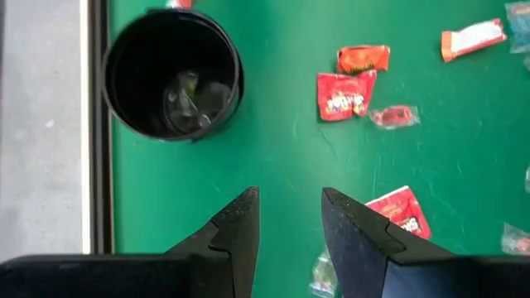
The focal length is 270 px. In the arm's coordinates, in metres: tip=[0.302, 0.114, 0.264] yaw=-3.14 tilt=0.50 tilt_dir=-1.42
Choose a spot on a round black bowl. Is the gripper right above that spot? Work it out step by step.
Round black bowl: pixel (173, 74)
Spot straight below the gripper: (290, 192)
Offset right in the picture ≈ -0.164 m
Offset up in the picture ≈ 0.165 m
Picture right, in the arm's axes = (cos(yaw), sin(yaw)) = (cos(-3.14), sin(-3.14)) = (-1.000, -0.002)
Picture up, in the arm's axes = (-sin(yaw), cos(yaw)) = (0.002, -1.000)
Move = offset right × picture right + offset up × picture up = -0.164 × (-1.000, -0.002) + 0.165 × (0.002, -1.000) = (0.164, -0.165) m
Target = tip + move = (0.302, 0.114) + (0.164, -0.165) = (0.466, -0.051) m
Distance to move = √(0.164² + (-0.165)²) = 0.233 m
Lined up (within 0.02 m)? 0.233 ≥ 0.02, so no
